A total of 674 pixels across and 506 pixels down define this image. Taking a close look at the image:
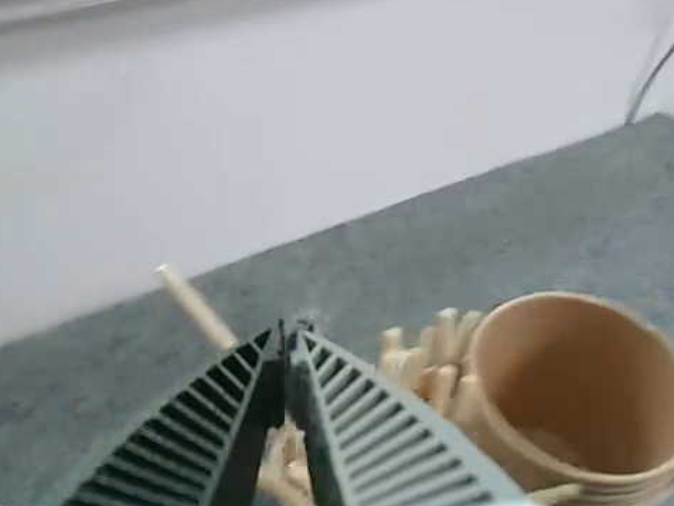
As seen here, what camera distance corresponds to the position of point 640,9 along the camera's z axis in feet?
1.998

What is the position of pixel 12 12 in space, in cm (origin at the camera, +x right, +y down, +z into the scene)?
(-17.1, -12.7, 32.7)

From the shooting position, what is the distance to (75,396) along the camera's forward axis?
446 mm

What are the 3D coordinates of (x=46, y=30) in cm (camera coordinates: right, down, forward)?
(-16.9, -13.0, 36.4)

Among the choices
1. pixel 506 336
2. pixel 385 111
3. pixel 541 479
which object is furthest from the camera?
pixel 385 111

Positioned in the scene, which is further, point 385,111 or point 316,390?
point 385,111

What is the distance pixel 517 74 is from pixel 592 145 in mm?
145

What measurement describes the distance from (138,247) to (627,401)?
1.188 feet

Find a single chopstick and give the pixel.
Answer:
(191, 304)

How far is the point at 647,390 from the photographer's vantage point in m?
0.238

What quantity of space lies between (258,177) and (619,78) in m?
0.394

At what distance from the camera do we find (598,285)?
52.0 centimetres

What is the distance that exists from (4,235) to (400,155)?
0.326 meters

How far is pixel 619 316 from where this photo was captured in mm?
243

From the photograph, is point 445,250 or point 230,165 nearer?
point 230,165

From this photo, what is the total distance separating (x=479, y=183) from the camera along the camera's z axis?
626 millimetres

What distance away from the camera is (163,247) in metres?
0.500

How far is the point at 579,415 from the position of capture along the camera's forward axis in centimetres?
26.7
